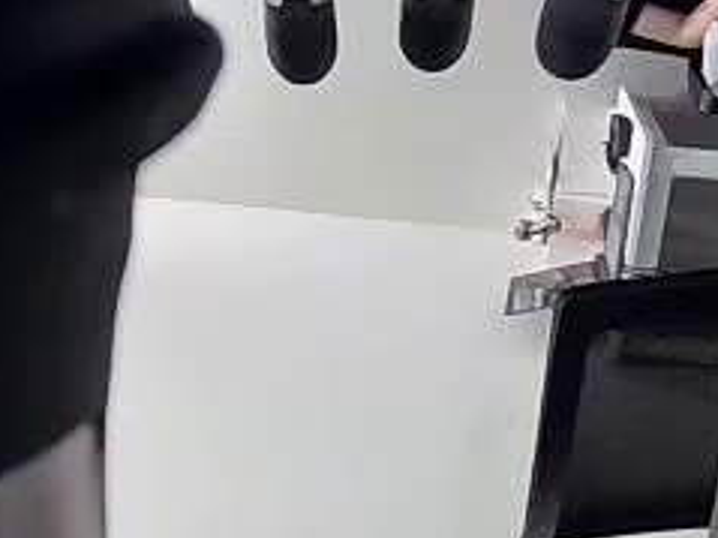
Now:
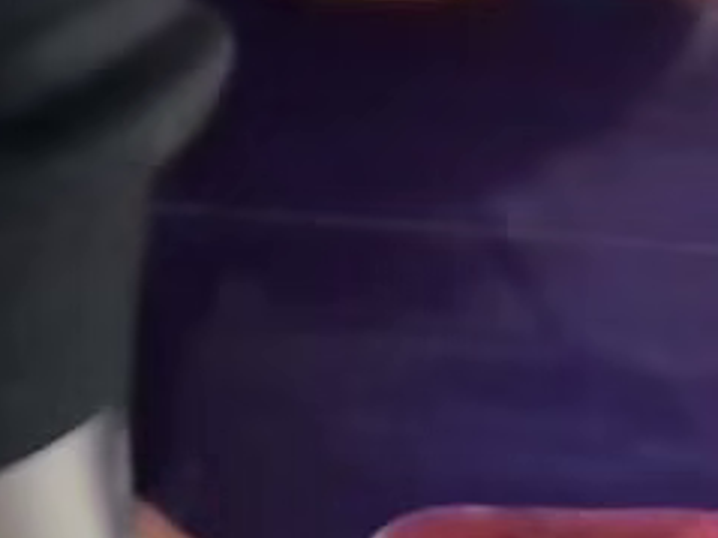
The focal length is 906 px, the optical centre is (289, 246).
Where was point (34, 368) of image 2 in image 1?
on the gripper
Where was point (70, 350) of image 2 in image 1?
on the gripper
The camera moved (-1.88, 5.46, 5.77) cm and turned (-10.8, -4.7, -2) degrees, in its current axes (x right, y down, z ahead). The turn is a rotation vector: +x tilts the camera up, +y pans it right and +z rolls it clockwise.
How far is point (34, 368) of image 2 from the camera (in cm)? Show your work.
Same point in image 1: it moves with the camera, so can't triangulate
Depth by eye: about 5.9 cm
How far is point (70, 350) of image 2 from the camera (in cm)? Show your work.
Same point in image 1: it moves with the camera, so can't triangulate
Depth by eye: about 6.1 cm
